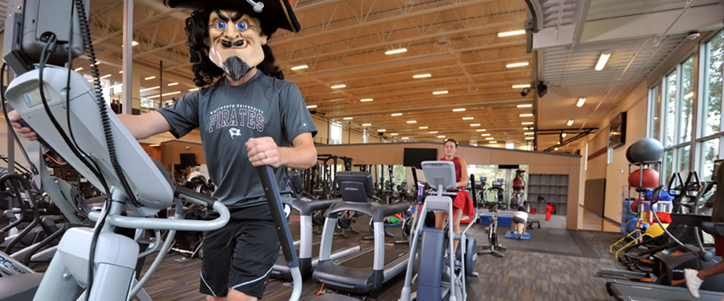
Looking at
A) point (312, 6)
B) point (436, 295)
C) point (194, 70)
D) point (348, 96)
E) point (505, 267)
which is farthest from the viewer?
point (348, 96)

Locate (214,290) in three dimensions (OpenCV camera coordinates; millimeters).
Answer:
(-530, 506, 1467)

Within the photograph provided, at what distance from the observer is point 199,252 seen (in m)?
4.97

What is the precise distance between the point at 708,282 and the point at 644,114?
726 centimetres

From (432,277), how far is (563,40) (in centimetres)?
471

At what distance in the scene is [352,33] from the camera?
1115 centimetres

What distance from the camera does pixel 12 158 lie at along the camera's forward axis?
4615 millimetres

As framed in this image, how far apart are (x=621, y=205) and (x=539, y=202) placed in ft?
6.71

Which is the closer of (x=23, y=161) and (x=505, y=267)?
(x=505, y=267)

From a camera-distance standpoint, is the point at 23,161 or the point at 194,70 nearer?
the point at 194,70

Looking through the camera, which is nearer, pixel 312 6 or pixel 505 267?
pixel 505 267

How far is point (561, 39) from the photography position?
6.24 m

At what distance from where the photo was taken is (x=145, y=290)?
3.21 metres

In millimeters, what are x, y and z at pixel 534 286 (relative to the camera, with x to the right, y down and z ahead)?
(1841, 1452, 4351)

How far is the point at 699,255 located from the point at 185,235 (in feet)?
17.3

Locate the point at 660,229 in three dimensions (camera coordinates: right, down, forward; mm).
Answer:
(4059, 1076, 5524)

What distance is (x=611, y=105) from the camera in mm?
12649

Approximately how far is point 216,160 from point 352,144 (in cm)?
1150

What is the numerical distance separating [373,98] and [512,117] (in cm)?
834

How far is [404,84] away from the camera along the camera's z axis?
1505cm

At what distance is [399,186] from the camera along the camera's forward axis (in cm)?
1361

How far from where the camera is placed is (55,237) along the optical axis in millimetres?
3102

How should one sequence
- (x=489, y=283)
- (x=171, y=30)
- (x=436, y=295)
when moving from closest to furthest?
(x=436, y=295)
(x=489, y=283)
(x=171, y=30)
